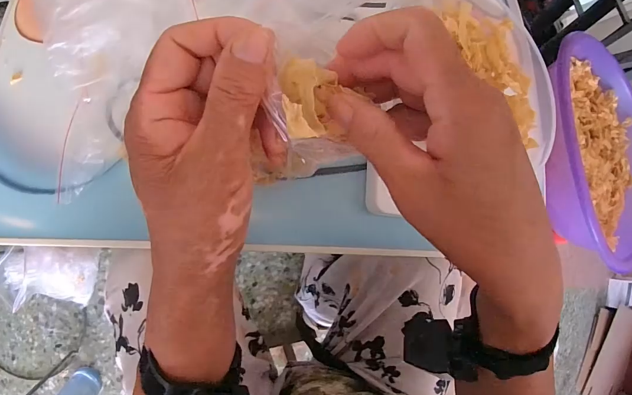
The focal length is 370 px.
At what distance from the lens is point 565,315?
42.10 inches

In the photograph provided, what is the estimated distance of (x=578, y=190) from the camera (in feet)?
1.159

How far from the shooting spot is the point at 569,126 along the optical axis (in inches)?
13.85

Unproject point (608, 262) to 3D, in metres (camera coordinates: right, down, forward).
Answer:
(0.391, 0.065, 0.360)

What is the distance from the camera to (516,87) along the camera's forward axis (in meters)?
0.265

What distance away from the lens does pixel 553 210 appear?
43.5 cm

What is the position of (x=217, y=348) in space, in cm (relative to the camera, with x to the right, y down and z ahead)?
(-5.9, 9.0, 19.9)

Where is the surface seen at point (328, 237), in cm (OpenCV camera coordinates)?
(1.0, 3.4, 31.0)

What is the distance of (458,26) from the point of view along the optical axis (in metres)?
0.253

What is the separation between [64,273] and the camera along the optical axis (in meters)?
0.526

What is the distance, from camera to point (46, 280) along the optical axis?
1.608 feet

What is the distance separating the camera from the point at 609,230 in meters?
0.469
